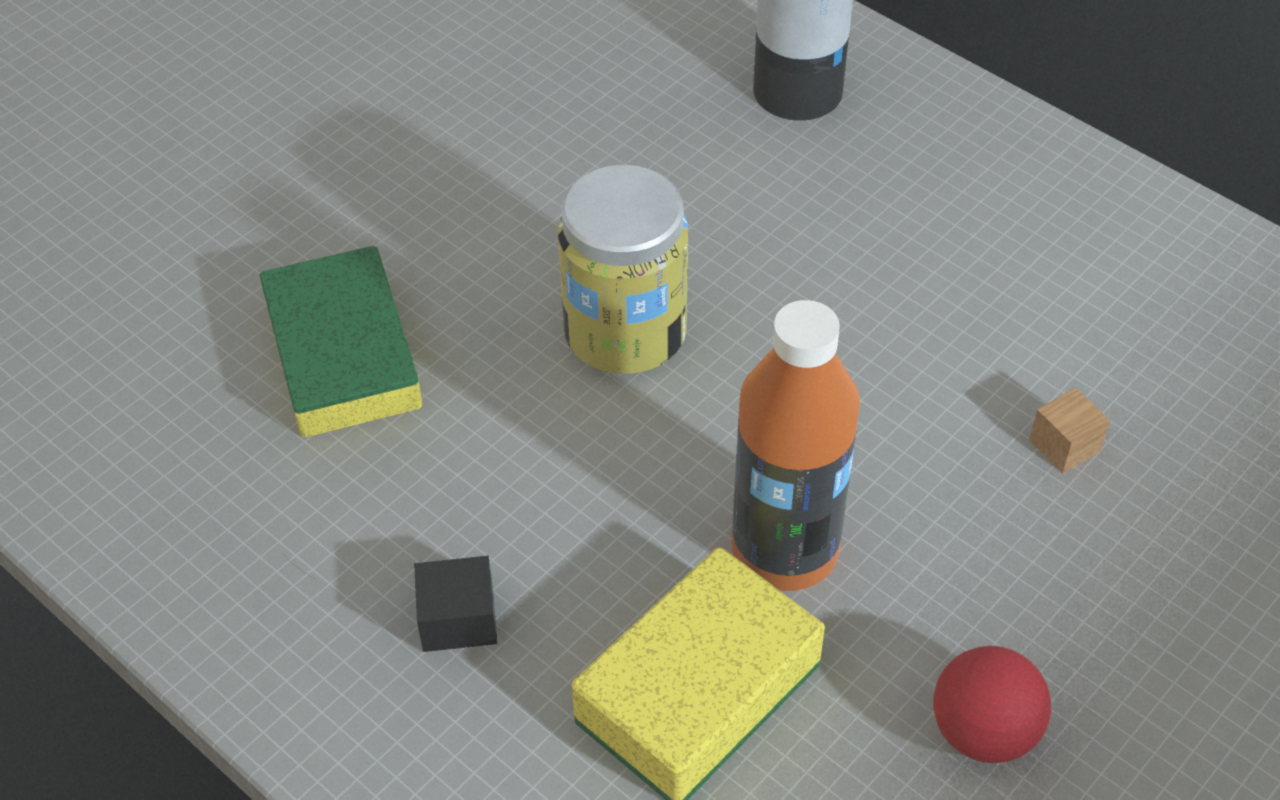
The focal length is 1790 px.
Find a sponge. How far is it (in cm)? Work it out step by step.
Pixel: (697, 675)
Edge pixels: (614, 756), (778, 591)
Apparent size = sqrt((778 - 614)^2 + (756 - 591)^2) = 233 px
Physical size: about 11.6 cm
Depth = focal length * physical size / apparent size = 1790 * 11.6 / 233 = 89.1 cm
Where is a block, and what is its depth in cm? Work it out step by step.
Pixel: (1069, 430)
Edge pixels: (1044, 405), (1093, 454)
Apparent size = sqrt((1093 - 1044)^2 + (454 - 405)^2) = 69 px
Physical size: about 4.0 cm
Depth = focal length * physical size / apparent size = 1790 * 4.0 / 69 = 103.8 cm
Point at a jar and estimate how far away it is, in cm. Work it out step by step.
Pixel: (623, 269)
Edge pixels: (623, 165), (623, 373)
Apparent size = 373 - 165 = 208 px
Physical size: about 12.0 cm
Depth = focal length * physical size / apparent size = 1790 * 12.0 / 208 = 103.3 cm
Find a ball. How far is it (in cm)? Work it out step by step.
Pixel: (992, 704)
Edge pixels: (933, 704), (1050, 704)
Apparent size = 1050 - 933 = 117 px
Physical size: about 5.5 cm
Depth = focal length * physical size / apparent size = 1790 * 5.5 / 117 = 84.1 cm
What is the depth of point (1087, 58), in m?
2.231
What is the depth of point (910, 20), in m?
2.279
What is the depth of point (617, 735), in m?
0.868
